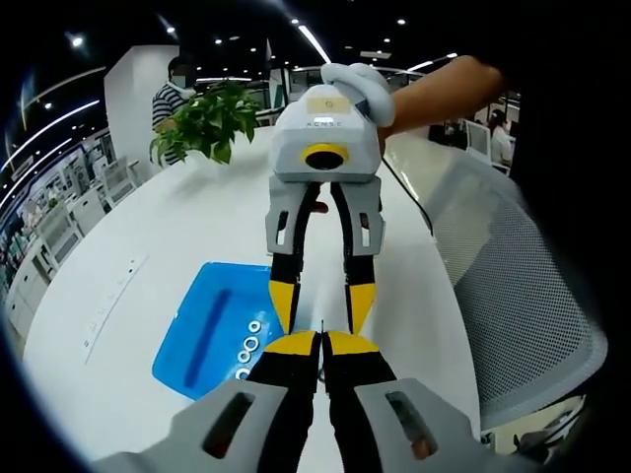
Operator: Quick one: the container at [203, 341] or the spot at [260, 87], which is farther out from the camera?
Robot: the spot at [260, 87]
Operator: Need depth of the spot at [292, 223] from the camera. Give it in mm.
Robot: 165 millimetres
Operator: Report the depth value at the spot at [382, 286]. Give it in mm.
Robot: 273 millimetres
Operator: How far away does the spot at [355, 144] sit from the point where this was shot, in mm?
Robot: 105 millimetres
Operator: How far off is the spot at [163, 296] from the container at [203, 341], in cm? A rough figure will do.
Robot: 13 centimetres
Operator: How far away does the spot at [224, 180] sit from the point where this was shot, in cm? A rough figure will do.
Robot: 62 centimetres
